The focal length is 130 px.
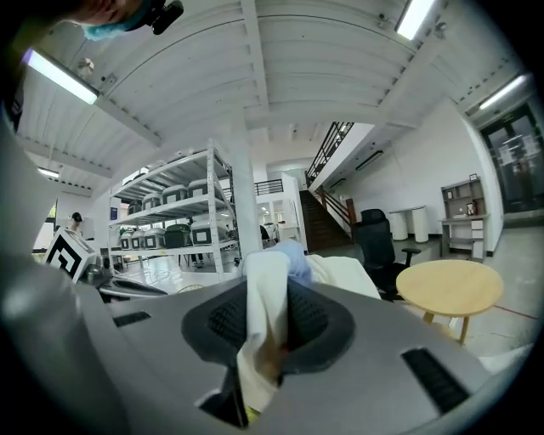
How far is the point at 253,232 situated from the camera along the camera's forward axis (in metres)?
1.398

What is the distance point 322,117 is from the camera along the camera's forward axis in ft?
5.332

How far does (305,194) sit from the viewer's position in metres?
7.082

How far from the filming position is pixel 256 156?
7.438 metres

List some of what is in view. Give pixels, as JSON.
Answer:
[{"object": "cream cloth", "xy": [272, 266]}]

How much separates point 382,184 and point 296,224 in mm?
2941

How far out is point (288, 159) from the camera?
7413 millimetres

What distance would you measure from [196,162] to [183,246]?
87.1 centimetres

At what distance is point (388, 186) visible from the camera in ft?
9.466

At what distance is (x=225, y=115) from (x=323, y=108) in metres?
1.474

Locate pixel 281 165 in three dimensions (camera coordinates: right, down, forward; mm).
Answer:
(617, -3198, 7863)

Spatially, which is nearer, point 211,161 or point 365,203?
point 211,161

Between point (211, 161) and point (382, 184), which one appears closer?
point (211, 161)

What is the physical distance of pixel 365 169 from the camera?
12.259ft

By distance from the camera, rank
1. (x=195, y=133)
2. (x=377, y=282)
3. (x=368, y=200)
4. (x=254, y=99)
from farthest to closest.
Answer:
(x=368, y=200), (x=195, y=133), (x=254, y=99), (x=377, y=282)

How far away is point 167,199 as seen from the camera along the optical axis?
3.725 feet

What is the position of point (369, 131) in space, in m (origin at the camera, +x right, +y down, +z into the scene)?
(1.906, -1.649, 1.885)

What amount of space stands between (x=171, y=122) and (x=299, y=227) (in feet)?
11.734
